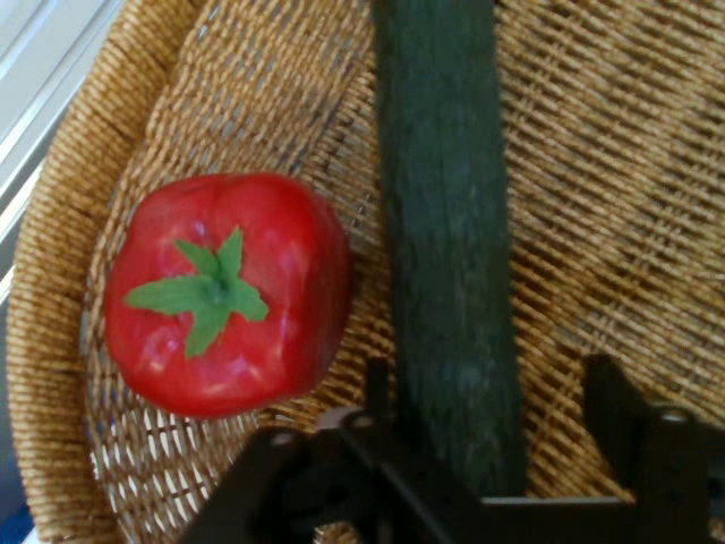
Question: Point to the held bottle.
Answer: Can't see any held bottle

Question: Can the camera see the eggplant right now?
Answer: No

